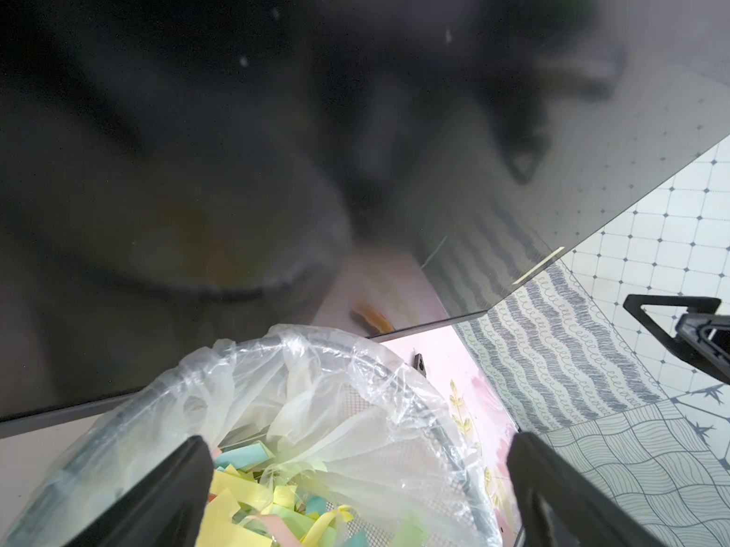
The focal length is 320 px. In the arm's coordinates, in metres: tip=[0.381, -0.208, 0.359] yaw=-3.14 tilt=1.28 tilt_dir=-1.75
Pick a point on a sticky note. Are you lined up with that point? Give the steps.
Sticky note: at (252, 494)
Going straight down, the gripper lands at: (210, 535)
Error right in the picture ≈ 0.026 m
Error up in the picture ≈ 0.027 m
Picture right, in the arm's axes = (cos(yaw), sin(yaw)) = (cos(-3.14), sin(-3.14)) = (-1.000, -0.002)
Picture up, in the arm's axes = (-sin(yaw), cos(yaw)) = (0.002, -1.000)
Move = error right × picture right + error up × picture up = 0.026 × (-1.000, -0.002) + 0.027 × (0.002, -1.000) = (-0.026, -0.027) m
New position = tip + move = (0.381, -0.208) + (-0.026, -0.027) = (0.355, -0.235) m
Length of the move = √((-0.026)² + (-0.027)²) = 0.037 m
Lined up (within 0.02 m)? 0.037 ≥ 0.02, so no
